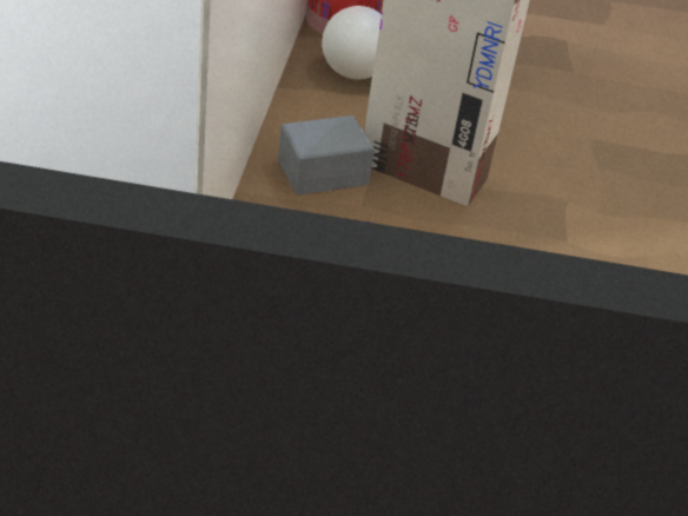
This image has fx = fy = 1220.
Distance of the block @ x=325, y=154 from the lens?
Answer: It's 83.4 cm away.
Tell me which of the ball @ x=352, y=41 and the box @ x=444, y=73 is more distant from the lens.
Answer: The ball, it's more distant.
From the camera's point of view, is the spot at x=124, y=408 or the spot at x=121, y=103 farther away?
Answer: That would be the spot at x=121, y=103.
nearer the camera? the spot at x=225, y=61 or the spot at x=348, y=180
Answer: I'd say the spot at x=225, y=61.
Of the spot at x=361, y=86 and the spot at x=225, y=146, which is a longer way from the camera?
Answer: The spot at x=361, y=86 is deeper.
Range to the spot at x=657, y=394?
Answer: The spot at x=657, y=394 sits about 34.7 cm away.
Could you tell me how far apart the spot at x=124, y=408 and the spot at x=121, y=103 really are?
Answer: It comes to 33.8 cm.
